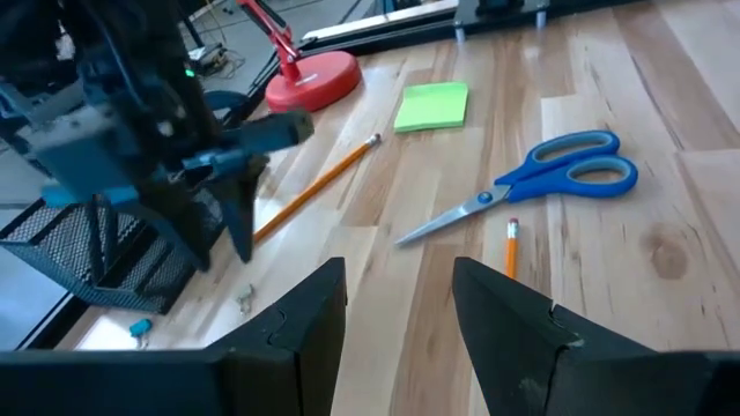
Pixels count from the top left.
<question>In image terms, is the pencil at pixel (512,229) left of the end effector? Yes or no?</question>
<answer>no</answer>
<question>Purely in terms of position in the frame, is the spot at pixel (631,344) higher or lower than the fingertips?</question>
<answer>lower</answer>
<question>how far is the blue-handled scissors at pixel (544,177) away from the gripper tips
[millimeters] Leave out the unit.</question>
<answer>221</answer>
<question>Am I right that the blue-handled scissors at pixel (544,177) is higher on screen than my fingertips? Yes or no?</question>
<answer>yes</answer>
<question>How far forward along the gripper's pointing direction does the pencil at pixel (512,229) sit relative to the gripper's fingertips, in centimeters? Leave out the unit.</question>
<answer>15.4</answer>
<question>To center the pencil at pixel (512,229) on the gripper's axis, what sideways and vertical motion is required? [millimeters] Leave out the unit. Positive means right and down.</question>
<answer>[91, 49]</answer>
